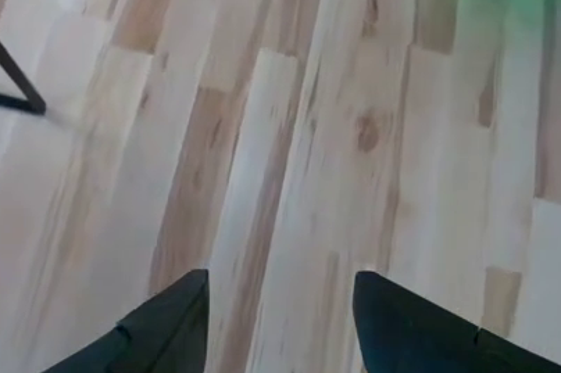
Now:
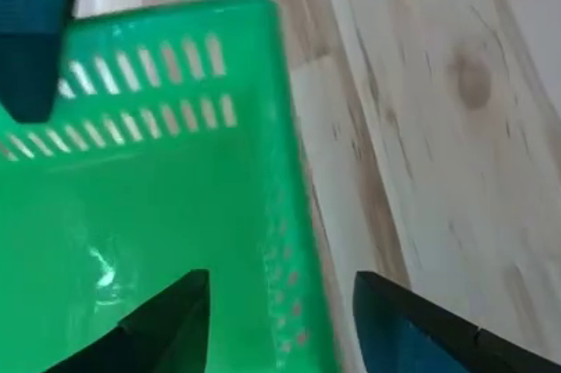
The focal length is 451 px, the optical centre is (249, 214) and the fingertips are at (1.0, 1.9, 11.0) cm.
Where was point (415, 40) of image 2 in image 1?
[350, 89]
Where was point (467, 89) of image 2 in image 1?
[364, 137]
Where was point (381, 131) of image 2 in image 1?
[302, 130]
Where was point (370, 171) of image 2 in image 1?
[281, 151]
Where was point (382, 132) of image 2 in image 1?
[302, 132]
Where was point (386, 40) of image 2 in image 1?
[334, 78]
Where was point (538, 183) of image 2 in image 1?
[372, 214]
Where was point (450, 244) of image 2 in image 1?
[308, 225]
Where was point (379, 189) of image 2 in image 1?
[282, 168]
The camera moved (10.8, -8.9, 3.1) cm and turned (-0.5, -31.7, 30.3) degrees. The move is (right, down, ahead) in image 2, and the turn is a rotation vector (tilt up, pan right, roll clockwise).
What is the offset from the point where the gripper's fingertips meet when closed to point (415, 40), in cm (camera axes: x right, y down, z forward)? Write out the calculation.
In image 1: (350, 89)
Lens distortion: small
With the camera's turn undone = (350, 89) rotated by (0.5, 31.7, -30.3) degrees = (554, -72)
Disparity in x = 554 - 415 = 139 px
Pixels from centre = 554 - 249 = 305 px
Depth = (focal length * move right - pixels from centre * move ahead) / disparity = (451 * 10.8 - 305 * 3.1) / 139 = (4870.8 - 945.5) / 139 = 3925.3 / 139 = 28.2 cm
Right of the camera: about 10.5 cm
Down from the camera: about -11.0 cm
Offset = (right, down, depth) - fingertips = (10.5, -11.0, 28.2) - (1.0, 1.9, 11.0) = (9.5, -12.9, 17.2) cm
Between the fingers? no
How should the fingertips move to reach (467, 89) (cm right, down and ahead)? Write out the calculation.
In image 1: (364, 137)
Lens distortion: small
With the camera's turn undone = (364, 137) rotated by (0.5, 31.7, -30.3) degrees = (611, -37)
Disparity in x = 611 - 467 = 144 px
Pixels from centre = 611 - 249 = 362 px
Depth = (focal length * move right - pixels from centre * move ahead) / disparity = (451 * 10.8 - 362 * 3.1) / 144 = (4870.8 - 1122.2) / 144 = 3748.6 / 144 = 26.0 cm
Right of the camera: about 12.7 cm
Down from the camera: about -7.3 cm
Offset = (right, down, depth) - fingertips = (12.7, -7.3, 26.0) - (1.0, 1.9, 11.0) = (11.7, -9.2, 15.0) cm
Between the fingers? no
